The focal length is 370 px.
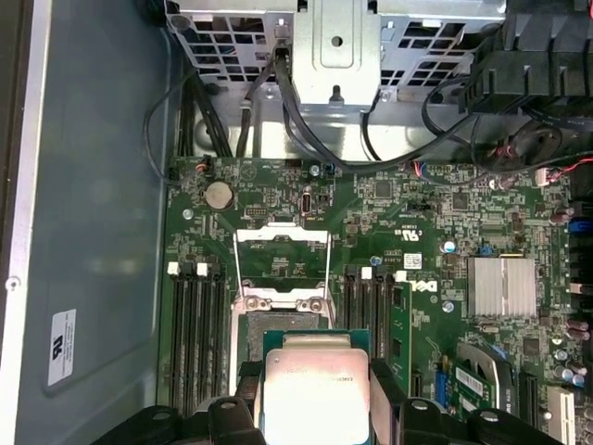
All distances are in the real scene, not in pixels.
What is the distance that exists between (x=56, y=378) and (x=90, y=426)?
46 millimetres

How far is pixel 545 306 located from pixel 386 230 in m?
0.13

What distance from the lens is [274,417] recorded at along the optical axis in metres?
0.14

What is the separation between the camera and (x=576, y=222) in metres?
0.27

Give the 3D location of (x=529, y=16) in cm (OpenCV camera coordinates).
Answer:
(13.0, -11.6, 20.1)

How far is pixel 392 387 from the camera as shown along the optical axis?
12.8 centimetres

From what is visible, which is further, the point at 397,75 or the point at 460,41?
the point at 397,75

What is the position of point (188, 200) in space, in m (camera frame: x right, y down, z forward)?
(-0.080, -0.019, 0.277)

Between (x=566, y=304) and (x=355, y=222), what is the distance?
167mm

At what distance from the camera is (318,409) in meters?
0.14

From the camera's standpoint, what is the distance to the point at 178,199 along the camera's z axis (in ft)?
0.91

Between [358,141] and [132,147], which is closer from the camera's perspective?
[132,147]

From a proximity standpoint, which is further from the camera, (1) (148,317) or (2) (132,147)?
(1) (148,317)

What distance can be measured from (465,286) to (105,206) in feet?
0.80

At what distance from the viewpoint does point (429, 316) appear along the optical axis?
10.56 inches

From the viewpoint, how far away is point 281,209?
10.86 inches

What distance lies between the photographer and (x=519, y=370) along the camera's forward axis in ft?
0.87

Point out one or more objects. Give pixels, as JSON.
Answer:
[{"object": "cpu cover", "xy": [259, 235]}]
